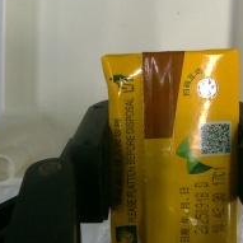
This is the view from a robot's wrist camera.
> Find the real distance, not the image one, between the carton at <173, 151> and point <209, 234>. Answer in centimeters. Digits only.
2.8
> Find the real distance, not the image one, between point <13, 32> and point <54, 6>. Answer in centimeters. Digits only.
4.2
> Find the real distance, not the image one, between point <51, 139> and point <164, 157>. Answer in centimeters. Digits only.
18.5
